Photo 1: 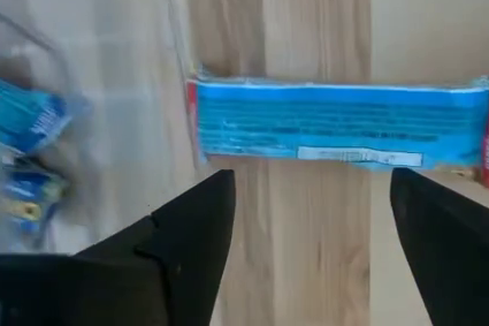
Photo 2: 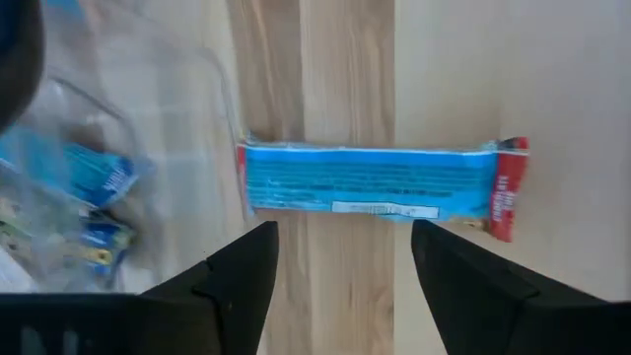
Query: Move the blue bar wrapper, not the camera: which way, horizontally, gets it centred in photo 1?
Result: right
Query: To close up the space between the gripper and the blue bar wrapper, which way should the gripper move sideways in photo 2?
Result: left
